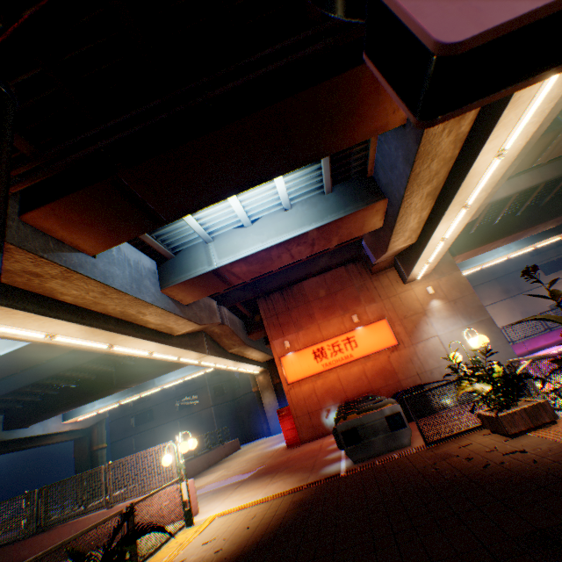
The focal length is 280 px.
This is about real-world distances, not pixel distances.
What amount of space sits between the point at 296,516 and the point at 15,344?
13.5 m

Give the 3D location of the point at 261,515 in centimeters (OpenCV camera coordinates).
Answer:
(-45, 532, 636)

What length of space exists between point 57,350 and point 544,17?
1741 centimetres

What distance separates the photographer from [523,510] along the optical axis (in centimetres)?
335

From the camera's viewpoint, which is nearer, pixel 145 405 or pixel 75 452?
pixel 75 452

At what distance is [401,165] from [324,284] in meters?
10.3

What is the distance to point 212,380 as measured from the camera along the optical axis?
43.1 m

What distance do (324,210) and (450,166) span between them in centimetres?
434

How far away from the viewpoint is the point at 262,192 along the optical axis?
10.6 metres

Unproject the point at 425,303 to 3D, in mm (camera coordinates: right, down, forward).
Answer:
(8450, 1310, 16438)

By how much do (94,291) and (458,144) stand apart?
11.4 m

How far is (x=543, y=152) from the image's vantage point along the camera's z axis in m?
11.4

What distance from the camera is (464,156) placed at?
800 centimetres

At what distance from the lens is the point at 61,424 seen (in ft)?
91.9

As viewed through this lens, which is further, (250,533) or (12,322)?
(12,322)

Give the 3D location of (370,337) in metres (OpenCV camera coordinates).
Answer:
(5.15, 3.27, 16.23)

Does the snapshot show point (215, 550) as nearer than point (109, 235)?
Yes

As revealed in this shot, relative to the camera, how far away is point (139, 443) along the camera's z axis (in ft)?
137

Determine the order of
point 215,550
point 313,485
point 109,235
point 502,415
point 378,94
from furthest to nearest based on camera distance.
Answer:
point 109,235 → point 313,485 → point 378,94 → point 502,415 → point 215,550

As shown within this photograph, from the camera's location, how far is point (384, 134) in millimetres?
8977

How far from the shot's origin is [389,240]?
479 inches

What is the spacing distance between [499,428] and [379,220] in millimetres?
8446

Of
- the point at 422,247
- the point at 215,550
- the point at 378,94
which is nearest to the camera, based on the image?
the point at 215,550
